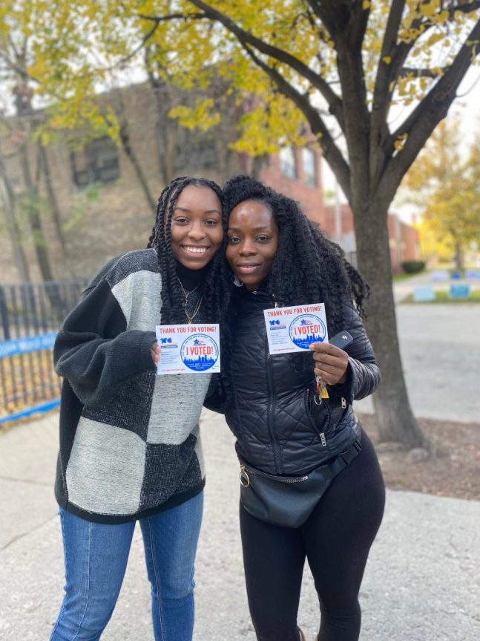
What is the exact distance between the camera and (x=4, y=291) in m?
7.28

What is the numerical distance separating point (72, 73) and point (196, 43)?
1499 mm

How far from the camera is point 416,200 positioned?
24376 millimetres

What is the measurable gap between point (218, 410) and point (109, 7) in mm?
4942

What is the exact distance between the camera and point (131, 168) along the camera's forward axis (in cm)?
1747

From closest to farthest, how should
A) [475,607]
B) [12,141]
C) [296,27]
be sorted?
[475,607] < [296,27] < [12,141]

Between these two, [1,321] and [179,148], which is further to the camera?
[179,148]

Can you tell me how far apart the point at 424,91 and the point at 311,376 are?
3453mm

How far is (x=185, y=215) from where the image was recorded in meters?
1.88

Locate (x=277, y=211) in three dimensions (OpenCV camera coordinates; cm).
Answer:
(14, -39, 197)

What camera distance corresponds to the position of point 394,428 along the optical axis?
15.7 feet

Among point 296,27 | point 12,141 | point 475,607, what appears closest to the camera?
point 475,607

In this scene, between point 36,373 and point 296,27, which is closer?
point 296,27

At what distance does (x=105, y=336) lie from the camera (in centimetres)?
180

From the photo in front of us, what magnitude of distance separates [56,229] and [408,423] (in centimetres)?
1632

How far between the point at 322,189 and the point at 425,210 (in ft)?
15.4

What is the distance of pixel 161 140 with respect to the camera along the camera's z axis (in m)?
14.3

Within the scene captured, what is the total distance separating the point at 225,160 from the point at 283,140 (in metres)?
5.92

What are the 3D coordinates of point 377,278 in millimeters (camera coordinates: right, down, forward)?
(1190, -360, 4717)

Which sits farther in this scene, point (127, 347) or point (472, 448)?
point (472, 448)

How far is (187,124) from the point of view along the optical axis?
6.59m

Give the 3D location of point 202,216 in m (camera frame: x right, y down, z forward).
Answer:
(-0.13, -0.36, 1.88)

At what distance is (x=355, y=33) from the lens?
4.08 meters
